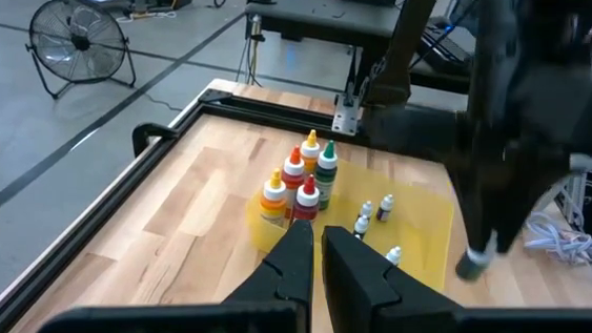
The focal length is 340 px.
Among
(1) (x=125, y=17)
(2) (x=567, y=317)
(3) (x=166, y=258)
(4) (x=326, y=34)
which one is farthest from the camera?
(1) (x=125, y=17)

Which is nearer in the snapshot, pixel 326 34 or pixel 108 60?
pixel 326 34

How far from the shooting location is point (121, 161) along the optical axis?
6.216ft

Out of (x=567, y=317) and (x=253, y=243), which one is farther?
(x=253, y=243)

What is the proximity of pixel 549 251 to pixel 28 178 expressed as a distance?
2129mm

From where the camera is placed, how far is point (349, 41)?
3.117 ft

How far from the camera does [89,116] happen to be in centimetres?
220.9

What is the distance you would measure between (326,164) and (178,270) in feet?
0.814

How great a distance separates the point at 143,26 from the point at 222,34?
0.830 m

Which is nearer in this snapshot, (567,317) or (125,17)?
(567,317)

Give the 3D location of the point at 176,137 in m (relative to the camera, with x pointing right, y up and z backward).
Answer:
(-0.222, 0.054, -0.627)

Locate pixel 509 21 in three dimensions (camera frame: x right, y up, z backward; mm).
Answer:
(132, 90, -214)

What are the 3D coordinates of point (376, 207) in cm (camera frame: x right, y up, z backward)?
(13.4, -6.8, -56.7)

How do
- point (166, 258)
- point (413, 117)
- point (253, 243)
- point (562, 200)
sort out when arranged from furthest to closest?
1. point (562, 200)
2. point (253, 243)
3. point (166, 258)
4. point (413, 117)

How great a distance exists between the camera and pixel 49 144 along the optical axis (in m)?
1.939

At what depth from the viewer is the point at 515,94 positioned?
21.5 centimetres

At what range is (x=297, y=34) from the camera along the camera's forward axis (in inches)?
38.26

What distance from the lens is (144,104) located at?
2.408 meters

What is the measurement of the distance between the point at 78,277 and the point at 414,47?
1.906ft

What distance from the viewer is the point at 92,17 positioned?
7.588 ft

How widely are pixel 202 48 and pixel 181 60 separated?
330 millimetres

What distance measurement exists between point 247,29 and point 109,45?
1927 mm

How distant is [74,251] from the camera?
0.417 meters
